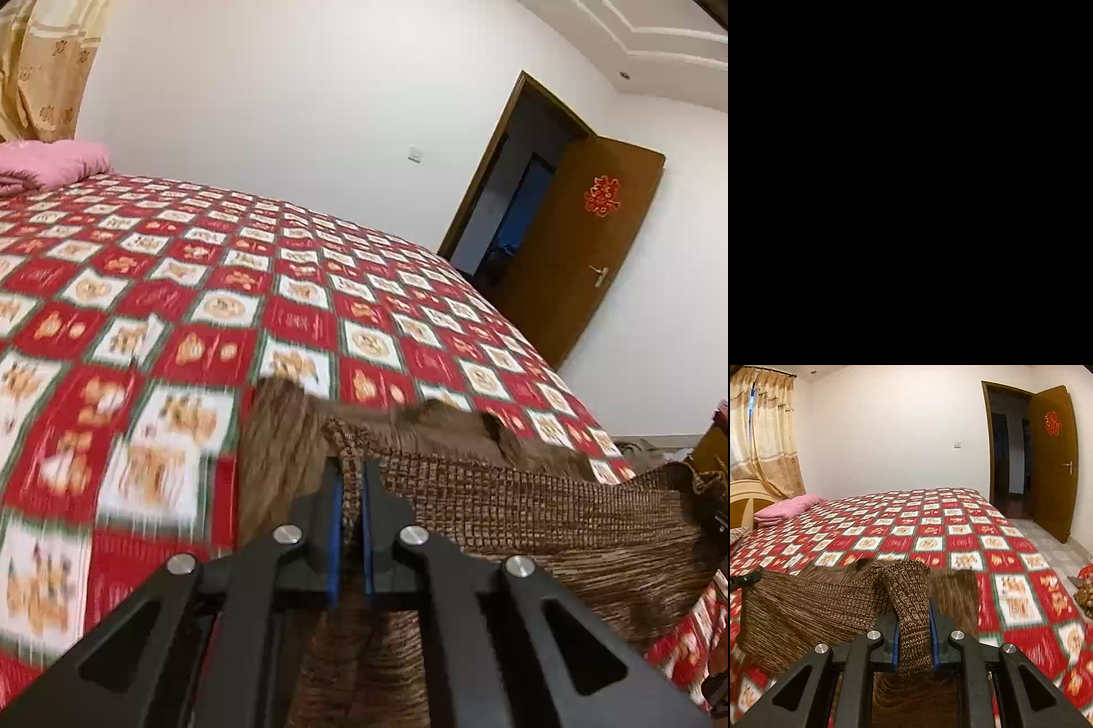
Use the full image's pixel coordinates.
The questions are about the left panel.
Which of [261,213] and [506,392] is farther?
[261,213]

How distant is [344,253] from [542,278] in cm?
213.6

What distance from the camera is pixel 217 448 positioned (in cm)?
22.4

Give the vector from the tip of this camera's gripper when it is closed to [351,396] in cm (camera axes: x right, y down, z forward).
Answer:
(-0.7, -1.0, 20.8)

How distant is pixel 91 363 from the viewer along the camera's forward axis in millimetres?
231

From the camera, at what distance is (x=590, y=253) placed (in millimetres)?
1890

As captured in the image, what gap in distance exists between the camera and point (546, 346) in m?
2.23

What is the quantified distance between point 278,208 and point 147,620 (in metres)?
1.09

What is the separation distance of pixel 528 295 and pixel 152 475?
108.55 inches

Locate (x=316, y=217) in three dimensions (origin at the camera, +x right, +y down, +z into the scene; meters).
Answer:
(-0.148, -0.469, 1.027)

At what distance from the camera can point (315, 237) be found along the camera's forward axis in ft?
2.61

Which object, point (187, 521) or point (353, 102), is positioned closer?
point (187, 521)

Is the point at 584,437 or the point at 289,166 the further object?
the point at 289,166

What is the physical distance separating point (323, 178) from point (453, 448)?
1.97 meters

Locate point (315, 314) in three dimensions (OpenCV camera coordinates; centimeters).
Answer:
(-6.3, -6.4, 44.4)

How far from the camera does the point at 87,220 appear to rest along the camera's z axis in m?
0.46

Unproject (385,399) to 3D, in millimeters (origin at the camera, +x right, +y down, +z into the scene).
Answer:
(22, 36, 352)

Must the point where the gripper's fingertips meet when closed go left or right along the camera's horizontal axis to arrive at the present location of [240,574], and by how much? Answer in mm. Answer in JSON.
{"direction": "left", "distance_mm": 21}

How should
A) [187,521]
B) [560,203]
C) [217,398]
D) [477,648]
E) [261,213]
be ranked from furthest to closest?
[560,203]
[261,213]
[217,398]
[187,521]
[477,648]

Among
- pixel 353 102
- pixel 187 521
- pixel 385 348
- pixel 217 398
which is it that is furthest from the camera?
pixel 353 102

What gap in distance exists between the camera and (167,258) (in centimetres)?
43.8

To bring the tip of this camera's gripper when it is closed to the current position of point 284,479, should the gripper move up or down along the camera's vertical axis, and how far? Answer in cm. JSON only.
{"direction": "down", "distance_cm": 3.3}

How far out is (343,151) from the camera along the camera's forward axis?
1.78 meters

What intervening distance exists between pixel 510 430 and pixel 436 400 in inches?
4.00

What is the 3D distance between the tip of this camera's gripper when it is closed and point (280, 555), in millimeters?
62

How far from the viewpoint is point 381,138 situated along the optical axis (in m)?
1.79

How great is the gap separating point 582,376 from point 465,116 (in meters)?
1.90
